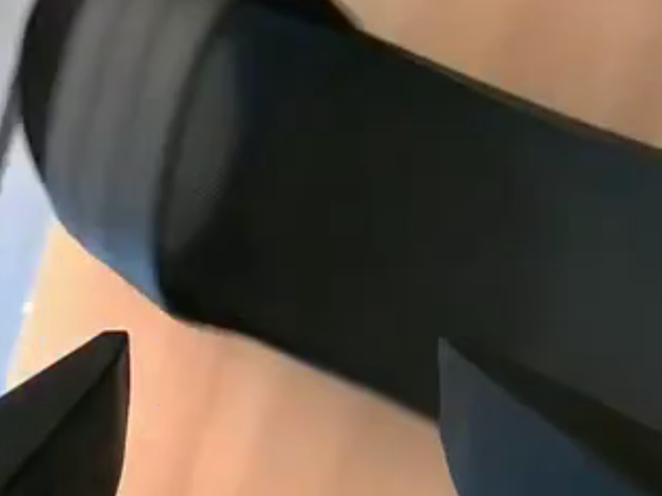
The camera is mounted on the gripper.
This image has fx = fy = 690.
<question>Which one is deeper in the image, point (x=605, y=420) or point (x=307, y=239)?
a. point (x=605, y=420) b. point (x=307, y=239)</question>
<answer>b. point (x=307, y=239)</answer>
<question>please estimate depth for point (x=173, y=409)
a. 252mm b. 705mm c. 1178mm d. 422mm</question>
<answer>a. 252mm</answer>
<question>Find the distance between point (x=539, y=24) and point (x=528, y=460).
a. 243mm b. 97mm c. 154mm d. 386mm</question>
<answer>c. 154mm</answer>
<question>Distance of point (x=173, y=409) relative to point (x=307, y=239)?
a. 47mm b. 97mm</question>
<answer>b. 97mm</answer>
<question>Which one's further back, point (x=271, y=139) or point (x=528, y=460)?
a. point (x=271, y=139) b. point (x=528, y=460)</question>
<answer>a. point (x=271, y=139)</answer>
